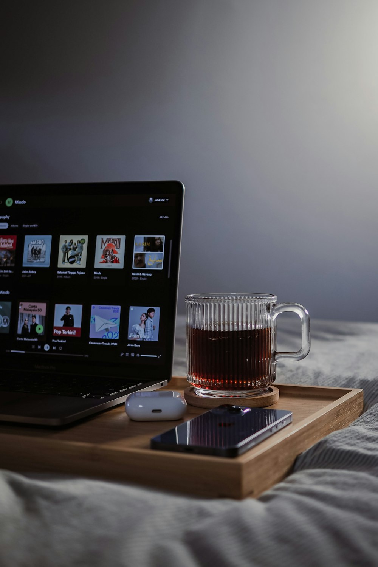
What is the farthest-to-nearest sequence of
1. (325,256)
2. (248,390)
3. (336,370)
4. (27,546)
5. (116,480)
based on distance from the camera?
(325,256) > (336,370) > (248,390) > (116,480) > (27,546)

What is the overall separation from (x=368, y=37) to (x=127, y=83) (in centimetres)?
106

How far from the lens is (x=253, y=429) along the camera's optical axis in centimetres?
53

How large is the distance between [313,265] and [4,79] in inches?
66.9

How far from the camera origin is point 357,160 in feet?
7.52

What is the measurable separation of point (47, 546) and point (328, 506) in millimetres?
220

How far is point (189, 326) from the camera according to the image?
746 mm

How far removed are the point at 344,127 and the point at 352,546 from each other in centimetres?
216

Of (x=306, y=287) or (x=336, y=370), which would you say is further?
(x=306, y=287)

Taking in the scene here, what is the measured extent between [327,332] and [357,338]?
0.39 ft

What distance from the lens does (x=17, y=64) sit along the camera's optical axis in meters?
2.52

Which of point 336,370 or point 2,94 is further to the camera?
point 2,94

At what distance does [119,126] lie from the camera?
251 cm

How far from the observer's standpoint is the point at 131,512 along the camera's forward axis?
0.42 m

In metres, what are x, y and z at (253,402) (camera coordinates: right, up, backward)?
(0.08, -0.15, -0.69)

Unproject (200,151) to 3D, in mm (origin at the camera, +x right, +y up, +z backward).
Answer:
(53, 605, -2459)

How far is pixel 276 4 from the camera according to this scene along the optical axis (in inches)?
90.7

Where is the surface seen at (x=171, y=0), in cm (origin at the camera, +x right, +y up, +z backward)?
(-8, 127, -240)

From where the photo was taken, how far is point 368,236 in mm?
2291

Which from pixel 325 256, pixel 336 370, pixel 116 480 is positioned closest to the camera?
pixel 116 480

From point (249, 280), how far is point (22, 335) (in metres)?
1.66

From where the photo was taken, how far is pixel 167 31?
2402mm

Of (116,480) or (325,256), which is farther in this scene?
(325,256)
